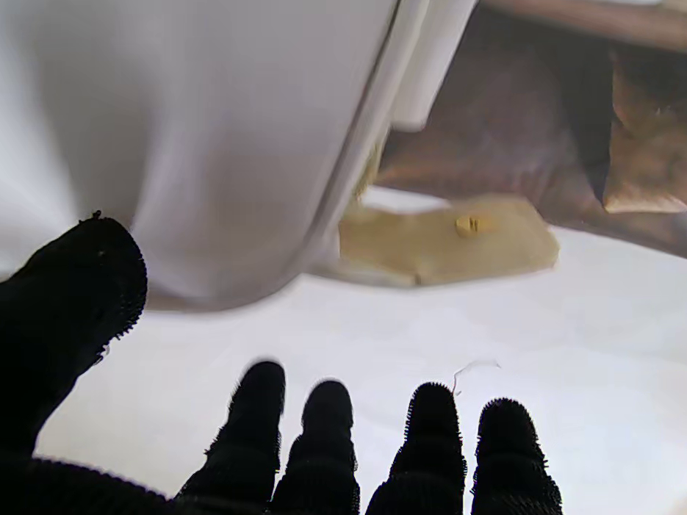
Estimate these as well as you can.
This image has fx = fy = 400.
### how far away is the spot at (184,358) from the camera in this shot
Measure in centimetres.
53.6 centimetres

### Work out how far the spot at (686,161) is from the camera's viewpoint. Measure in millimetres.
436 millimetres

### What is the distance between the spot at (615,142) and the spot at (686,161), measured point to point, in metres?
0.076 metres

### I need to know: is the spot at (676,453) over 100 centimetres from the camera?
no

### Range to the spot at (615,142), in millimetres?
432 millimetres

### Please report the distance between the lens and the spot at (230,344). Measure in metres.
0.525 metres

